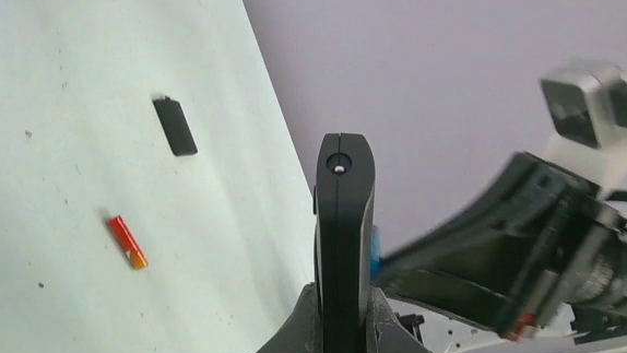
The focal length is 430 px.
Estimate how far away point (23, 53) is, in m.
0.285
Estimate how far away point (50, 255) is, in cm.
26.2
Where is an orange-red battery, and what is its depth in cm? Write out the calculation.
Pixel: (123, 237)
Edges: (112, 217), (142, 268)
Apparent span = sqrt((142 - 112)^2 + (268 - 217)^2) = 59 px
Actual span ≈ 4.3 cm
Distance = focal length * actual span / apparent span = 430 * 4.3 / 59 = 31.3 cm
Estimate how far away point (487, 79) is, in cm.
74.8
